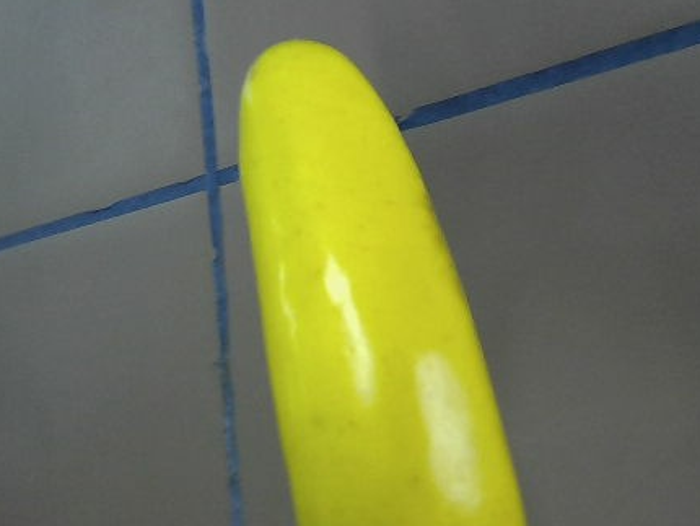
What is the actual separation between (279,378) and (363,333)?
19 millimetres

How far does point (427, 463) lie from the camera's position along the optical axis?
11.9 cm

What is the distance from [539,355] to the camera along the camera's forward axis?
0.339 metres

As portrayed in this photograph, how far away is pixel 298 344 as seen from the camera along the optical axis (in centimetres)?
13.2

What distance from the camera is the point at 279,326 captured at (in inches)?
5.39

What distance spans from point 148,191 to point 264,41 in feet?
0.402

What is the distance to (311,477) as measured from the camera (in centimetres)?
12.5

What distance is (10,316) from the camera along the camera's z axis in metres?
0.549

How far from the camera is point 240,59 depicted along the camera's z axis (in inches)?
17.76

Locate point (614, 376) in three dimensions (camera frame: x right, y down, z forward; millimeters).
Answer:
(113, 48, 321)

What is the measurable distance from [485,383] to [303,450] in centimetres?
3.4

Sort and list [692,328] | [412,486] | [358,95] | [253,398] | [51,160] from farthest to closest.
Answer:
[51,160] → [253,398] → [692,328] → [358,95] → [412,486]

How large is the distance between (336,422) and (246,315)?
31.2cm

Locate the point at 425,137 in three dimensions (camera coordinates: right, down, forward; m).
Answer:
(0.038, -0.063, 0.379)

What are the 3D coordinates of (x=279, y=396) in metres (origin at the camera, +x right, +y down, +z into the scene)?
(-0.013, 0.024, 0.134)

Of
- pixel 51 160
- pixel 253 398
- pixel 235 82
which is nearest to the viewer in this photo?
pixel 253 398

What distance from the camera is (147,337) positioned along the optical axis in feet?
1.549

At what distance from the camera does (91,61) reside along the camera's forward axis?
1.724ft

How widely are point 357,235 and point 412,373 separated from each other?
0.092 feet

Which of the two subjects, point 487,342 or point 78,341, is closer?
point 487,342

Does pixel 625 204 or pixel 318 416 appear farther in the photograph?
pixel 625 204

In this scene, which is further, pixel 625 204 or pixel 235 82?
pixel 235 82

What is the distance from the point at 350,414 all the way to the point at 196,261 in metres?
0.346
